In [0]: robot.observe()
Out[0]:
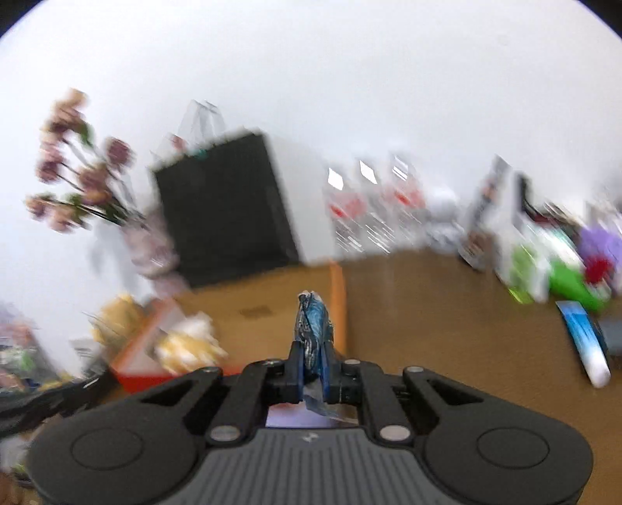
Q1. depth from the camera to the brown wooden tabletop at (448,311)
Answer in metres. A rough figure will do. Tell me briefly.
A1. Looks like 0.39 meters.

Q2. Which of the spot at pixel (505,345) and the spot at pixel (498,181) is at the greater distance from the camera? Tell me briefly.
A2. I'd go with the spot at pixel (498,181).

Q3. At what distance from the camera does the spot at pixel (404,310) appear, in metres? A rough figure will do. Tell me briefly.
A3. The depth is 0.43 meters.

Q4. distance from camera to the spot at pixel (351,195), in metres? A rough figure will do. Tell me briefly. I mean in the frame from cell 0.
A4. Around 0.56 meters.

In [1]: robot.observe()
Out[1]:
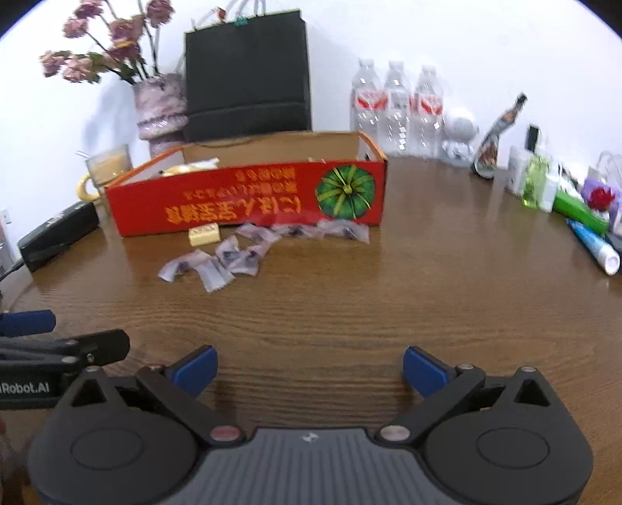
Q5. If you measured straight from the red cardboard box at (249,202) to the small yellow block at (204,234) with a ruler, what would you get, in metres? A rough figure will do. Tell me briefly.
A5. 0.06 meters or so.

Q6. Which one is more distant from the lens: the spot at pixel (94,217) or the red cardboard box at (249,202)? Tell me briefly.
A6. I think the spot at pixel (94,217).

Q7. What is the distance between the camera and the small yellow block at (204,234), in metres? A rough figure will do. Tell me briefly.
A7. Around 0.28 meters.

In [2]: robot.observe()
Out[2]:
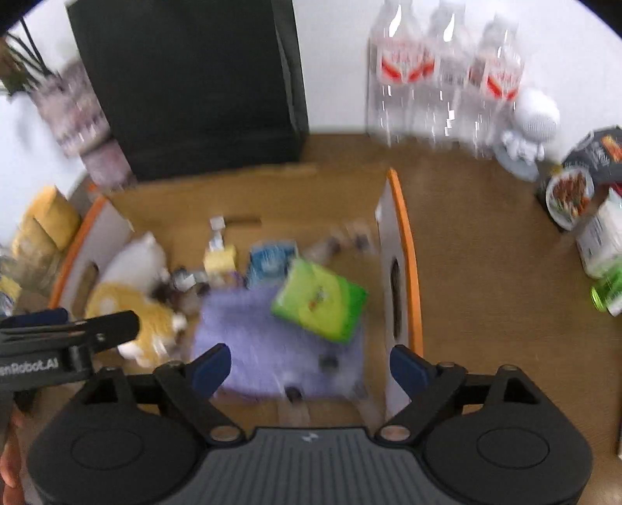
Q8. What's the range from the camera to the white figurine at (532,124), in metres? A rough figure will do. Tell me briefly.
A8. The camera is 0.26 meters from the white figurine at (532,124).

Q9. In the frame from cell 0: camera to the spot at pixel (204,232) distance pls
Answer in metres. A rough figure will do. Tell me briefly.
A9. I'd say 0.56 meters.

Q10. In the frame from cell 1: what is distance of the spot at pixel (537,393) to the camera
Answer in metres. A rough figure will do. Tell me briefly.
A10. Close to 0.06 meters.

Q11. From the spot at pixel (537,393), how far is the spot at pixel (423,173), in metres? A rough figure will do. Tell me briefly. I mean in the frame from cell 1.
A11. Close to 0.49 meters.

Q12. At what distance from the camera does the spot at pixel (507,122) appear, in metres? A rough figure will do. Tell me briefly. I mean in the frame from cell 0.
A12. 0.45 meters from the camera.

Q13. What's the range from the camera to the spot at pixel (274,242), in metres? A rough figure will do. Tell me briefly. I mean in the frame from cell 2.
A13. About 0.30 meters.

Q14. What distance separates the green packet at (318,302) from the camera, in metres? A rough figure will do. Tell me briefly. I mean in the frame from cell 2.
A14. The depth is 0.22 meters.

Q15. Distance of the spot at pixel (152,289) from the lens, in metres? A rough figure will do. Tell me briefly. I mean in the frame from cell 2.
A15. It's 0.26 meters away.

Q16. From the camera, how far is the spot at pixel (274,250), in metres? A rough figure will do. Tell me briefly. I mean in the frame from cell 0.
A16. That's 0.56 meters.

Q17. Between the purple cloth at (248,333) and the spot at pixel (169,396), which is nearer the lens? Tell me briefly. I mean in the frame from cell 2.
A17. That's the spot at pixel (169,396).

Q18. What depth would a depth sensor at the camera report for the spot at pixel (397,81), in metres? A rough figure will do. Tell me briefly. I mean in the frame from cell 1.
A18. The depth is 0.49 meters.

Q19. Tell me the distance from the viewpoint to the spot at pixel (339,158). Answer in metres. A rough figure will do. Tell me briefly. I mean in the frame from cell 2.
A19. Estimated at 0.36 meters.

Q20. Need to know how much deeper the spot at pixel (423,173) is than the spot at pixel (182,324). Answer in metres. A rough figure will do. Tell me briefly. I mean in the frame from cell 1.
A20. It's 0.28 meters farther away.

